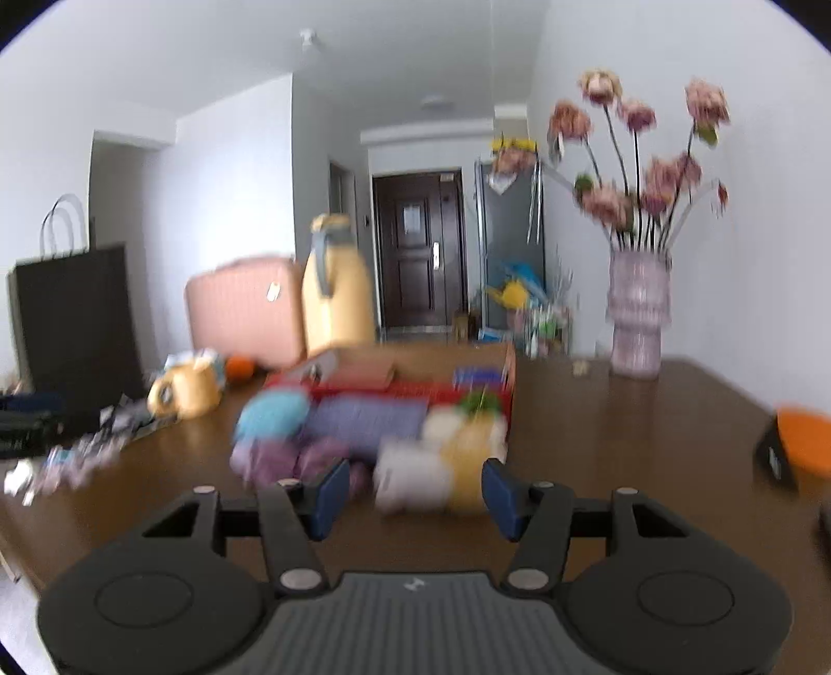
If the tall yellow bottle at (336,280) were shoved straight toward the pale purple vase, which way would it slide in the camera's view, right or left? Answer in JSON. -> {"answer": "right"}
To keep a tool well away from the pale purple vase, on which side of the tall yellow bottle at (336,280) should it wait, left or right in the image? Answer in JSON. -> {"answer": "left"}
